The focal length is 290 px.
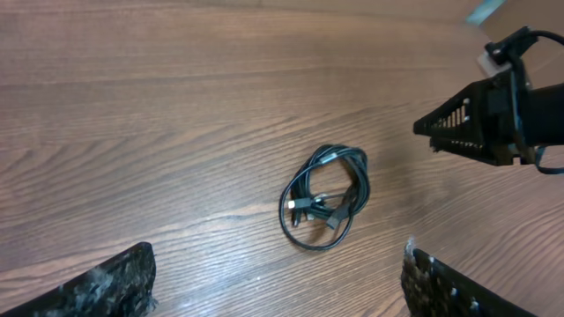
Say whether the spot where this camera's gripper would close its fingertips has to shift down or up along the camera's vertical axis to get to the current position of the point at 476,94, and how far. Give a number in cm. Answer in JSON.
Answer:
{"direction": "up", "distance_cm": 10.0}

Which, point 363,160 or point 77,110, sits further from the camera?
point 363,160

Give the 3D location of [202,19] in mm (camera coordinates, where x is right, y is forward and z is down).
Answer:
(-137, 483, -237)

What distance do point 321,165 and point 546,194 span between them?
52.0 cm

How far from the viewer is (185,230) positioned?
1.045 feet

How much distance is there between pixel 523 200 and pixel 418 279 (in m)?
0.633

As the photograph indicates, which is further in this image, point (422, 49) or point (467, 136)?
point (422, 49)

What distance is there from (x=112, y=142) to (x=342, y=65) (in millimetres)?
417

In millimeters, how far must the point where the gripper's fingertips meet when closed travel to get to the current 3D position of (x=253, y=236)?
255

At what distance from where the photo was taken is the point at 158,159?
0.345 metres

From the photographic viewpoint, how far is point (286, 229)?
1.164ft

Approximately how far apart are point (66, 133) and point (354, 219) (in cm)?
37.3

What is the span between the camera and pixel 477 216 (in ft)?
1.597

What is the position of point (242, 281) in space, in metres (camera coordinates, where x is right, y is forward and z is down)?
(-0.044, 0.314, 0.134)

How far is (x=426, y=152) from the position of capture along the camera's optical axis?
0.518 metres

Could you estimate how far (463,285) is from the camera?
0.067m

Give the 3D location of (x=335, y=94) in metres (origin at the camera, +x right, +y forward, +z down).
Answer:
(0.093, 0.508, -0.114)

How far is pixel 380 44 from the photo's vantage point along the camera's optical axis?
0.636 meters

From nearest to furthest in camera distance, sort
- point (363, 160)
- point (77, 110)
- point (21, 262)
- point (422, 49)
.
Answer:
point (21, 262) < point (77, 110) < point (363, 160) < point (422, 49)

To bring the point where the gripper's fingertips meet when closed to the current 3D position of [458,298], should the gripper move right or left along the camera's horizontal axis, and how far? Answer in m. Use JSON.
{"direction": "right", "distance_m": 0.042}

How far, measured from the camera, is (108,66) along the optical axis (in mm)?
382

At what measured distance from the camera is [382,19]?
2.275ft

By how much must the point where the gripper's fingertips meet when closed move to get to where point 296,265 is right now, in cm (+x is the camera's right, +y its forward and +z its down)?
(1.7, 24.7, 9.4)

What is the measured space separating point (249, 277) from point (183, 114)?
0.225m

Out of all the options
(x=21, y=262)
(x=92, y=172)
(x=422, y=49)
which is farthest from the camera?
(x=422, y=49)

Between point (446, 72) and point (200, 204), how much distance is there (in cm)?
65.1

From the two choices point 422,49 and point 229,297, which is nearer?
point 229,297
